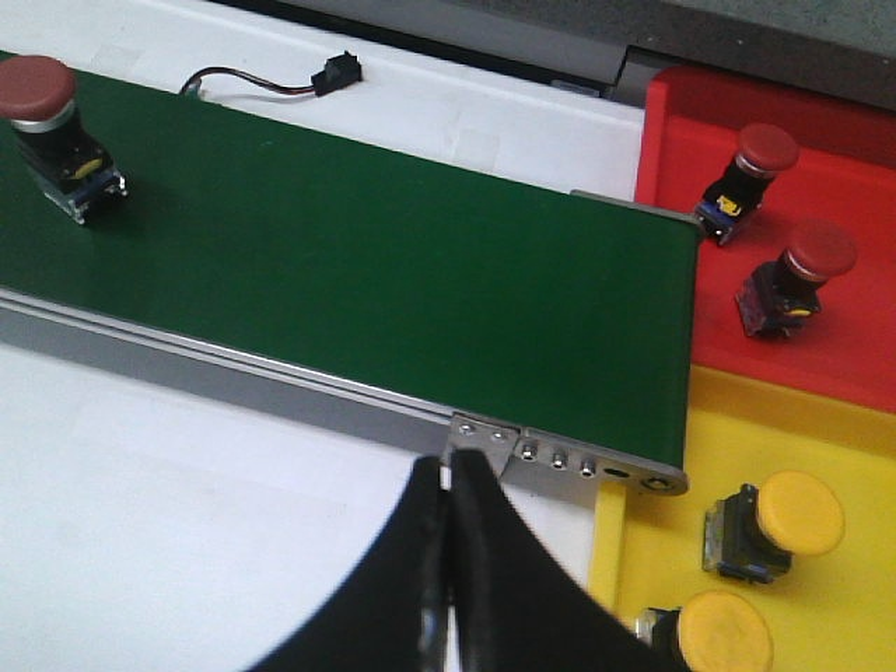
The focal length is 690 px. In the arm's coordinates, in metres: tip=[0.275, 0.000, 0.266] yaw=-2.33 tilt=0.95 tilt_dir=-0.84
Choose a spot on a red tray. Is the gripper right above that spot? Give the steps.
Red tray: pixel (826, 357)
Going straight down, the gripper lands: below the image
Offset right in the image ~ 0.258 m
Offset up in the image ~ 0.179 m
Image right, in the arm's axes = (cos(yaw), sin(yaw)) = (cos(-2.33), sin(-2.33)) = (-0.688, -0.725)
Image up, in the arm's axes = (-sin(yaw), cos(yaw)) = (0.725, -0.688)
Move = offset right * image right + offset up * image up = 0.258 * (-0.688, -0.725) + 0.179 * (0.725, -0.688) = (-0.048, -0.310) m
New position = tip + move = (0.275, 0.000) + (-0.048, -0.310) = (0.227, -0.310) m
Length of the move = sqrt((-0.048)**2 + (-0.310)**2) = 0.314 m
Lined up (within 0.02 m)? 0.314 >= 0.02, so no
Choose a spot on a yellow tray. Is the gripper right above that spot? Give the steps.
Yellow tray: pixel (658, 539)
Going straight down, the gripper lands: below the image
Offset right in the image ~ 0.133 m
Offset up in the image ~ 0.067 m
Image right, in the arm's axes = (cos(yaw), sin(yaw)) = (cos(-2.33), sin(-2.33)) = (-0.688, -0.725)
Image up, in the arm's axes = (-sin(yaw), cos(yaw)) = (0.725, -0.688)
Move = offset right * image right + offset up * image up = 0.133 * (-0.688, -0.725) + 0.067 * (0.725, -0.688) = (-0.043, -0.143) m
New position = tip + move = (0.275, 0.000) + (-0.043, -0.143) = (0.232, -0.143) m
Length of the move = sqrt((-0.043)**2 + (-0.143)**2) = 0.149 m
Lined up (within 0.02 m)? 0.149 >= 0.02, so no
